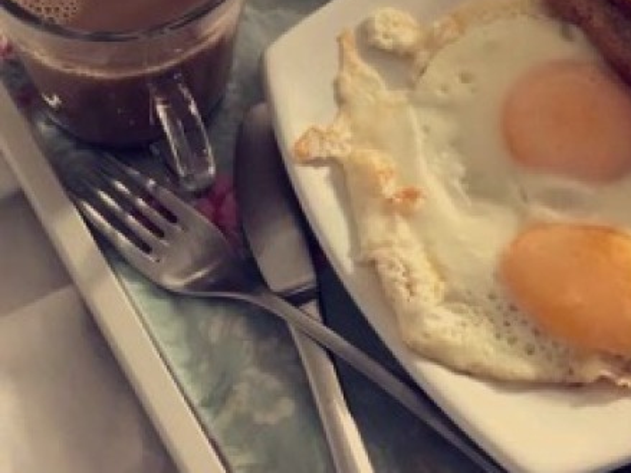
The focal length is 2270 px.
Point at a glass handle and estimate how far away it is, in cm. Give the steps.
Location: (183, 132)
Edges: (164, 75), (201, 190)
Size in the image = √((201 - 164)² + (190 - 75)²) = 121 px
True size ≈ 3.8 cm
Distance = focal length · true size / size in the image = 2270 · 3.8 / 121 = 71.3 cm
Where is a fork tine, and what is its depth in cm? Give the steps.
Location: (115, 236)
Edges: (72, 194), (151, 271)
Size in the image = √((151 - 72)² + (271 - 194)²) = 110 px
True size ≈ 3.4 cm
Distance = focal length · true size / size in the image = 2270 · 3.4 / 110 = 70.2 cm
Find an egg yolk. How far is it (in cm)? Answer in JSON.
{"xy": [587, 285], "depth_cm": 67.5}
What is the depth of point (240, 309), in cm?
69.6
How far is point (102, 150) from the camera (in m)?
0.725
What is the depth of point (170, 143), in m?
0.708
